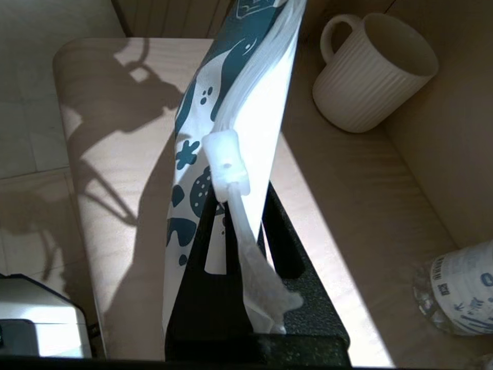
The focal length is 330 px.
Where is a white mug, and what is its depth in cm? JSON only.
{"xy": [381, 66], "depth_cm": 31.8}
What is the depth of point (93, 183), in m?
0.282
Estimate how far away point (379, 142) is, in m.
0.396
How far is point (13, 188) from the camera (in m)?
1.061
